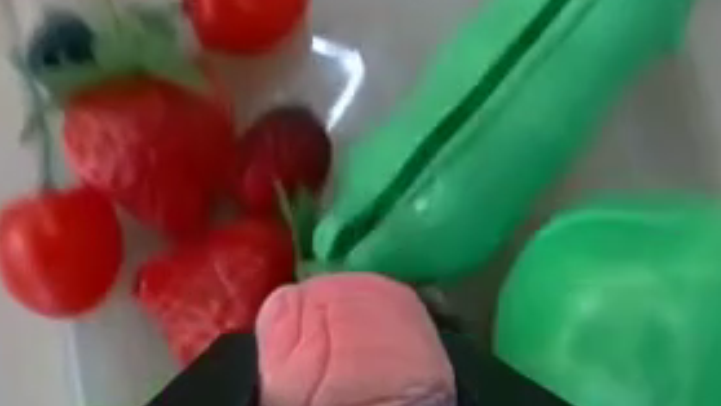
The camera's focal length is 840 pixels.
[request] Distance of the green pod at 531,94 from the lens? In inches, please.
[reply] roughly 5.6 inches
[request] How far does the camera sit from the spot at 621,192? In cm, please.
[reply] roughly 17.3 centimeters
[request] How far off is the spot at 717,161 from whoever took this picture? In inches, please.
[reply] roughly 6.9 inches
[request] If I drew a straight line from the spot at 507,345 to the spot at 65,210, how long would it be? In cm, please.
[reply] roughly 8.4 centimeters
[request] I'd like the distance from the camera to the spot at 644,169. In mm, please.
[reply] roughly 174 millimeters
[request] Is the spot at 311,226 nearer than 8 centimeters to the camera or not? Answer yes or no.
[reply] no
